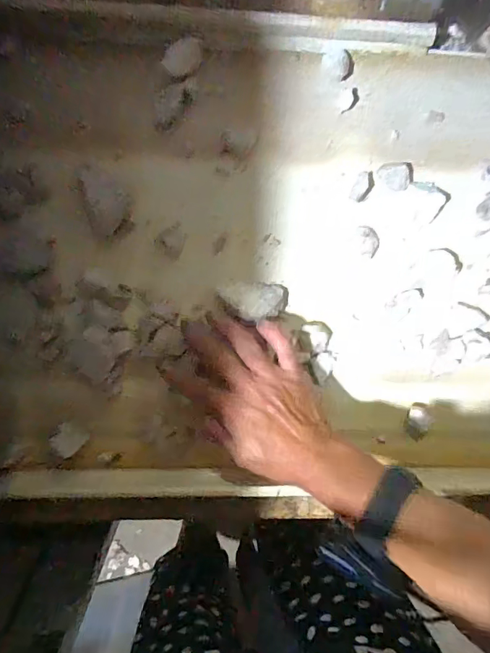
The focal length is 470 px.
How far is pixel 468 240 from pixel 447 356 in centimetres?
11.0

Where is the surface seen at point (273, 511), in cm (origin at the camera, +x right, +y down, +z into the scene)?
(2.8, 18.2, 45.7)

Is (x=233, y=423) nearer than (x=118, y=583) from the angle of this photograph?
Yes

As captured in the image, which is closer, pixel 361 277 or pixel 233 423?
pixel 233 423

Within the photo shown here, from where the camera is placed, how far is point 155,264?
417mm

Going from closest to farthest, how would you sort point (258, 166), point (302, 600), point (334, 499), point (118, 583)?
point (334, 499)
point (258, 166)
point (302, 600)
point (118, 583)

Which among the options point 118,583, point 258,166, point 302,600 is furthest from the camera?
point 118,583

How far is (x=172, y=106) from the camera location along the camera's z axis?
401 millimetres

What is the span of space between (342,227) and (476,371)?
189 mm

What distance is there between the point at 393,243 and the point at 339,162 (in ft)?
0.291

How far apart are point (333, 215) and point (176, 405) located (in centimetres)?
22.4

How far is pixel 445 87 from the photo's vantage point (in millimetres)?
423

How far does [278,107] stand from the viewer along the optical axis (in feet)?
1.352

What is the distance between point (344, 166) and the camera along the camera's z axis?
0.421 m

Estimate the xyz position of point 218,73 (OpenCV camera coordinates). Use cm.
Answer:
(-2.3, -21.9, 40.1)

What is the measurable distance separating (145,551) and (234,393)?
817mm

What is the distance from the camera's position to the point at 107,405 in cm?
42.2

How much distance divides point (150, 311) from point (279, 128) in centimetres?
19.9

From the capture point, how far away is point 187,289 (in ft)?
1.382

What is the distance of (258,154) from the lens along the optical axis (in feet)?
1.366

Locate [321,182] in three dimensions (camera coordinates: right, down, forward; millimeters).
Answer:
(69, -130, 421)

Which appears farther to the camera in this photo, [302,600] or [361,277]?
[302,600]

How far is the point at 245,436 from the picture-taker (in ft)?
1.249
